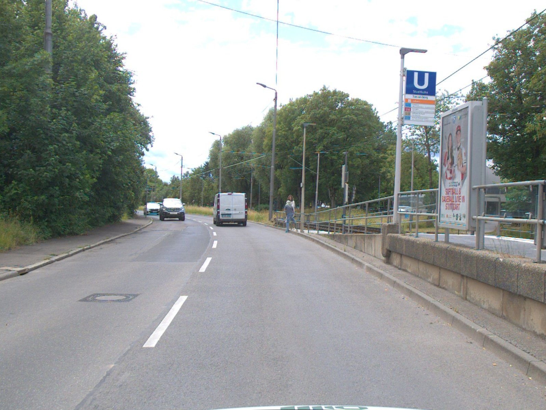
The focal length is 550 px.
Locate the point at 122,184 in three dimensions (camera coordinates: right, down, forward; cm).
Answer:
(-732, -94, 2716)

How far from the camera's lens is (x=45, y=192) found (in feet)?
59.8

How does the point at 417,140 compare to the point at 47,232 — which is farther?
the point at 417,140

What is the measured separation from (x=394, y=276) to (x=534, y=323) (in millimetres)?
4596

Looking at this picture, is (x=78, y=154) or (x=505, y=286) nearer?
(x=505, y=286)

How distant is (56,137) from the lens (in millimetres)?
18199

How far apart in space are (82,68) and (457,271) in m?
18.9

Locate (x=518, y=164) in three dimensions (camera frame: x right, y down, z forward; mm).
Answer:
(16235, -2553, 35836)

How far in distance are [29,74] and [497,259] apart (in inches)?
621

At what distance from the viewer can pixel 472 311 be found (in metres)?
7.14

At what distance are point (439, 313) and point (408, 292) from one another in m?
1.61

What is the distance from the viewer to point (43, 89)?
1921 centimetres

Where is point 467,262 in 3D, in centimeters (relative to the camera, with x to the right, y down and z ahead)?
(278, 78, 778)

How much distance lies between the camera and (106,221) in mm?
29000

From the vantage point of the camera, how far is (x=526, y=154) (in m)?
35.4

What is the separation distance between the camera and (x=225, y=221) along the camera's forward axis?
106ft

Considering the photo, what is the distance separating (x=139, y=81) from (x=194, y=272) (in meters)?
19.5

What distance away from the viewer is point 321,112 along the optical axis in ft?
222

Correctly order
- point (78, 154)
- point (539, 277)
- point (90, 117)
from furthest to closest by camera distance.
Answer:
point (90, 117) → point (78, 154) → point (539, 277)

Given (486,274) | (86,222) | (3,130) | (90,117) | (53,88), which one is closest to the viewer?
(486,274)

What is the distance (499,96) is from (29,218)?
28331 millimetres

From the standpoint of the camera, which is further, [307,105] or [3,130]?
[307,105]

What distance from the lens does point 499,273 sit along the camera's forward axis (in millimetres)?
6704
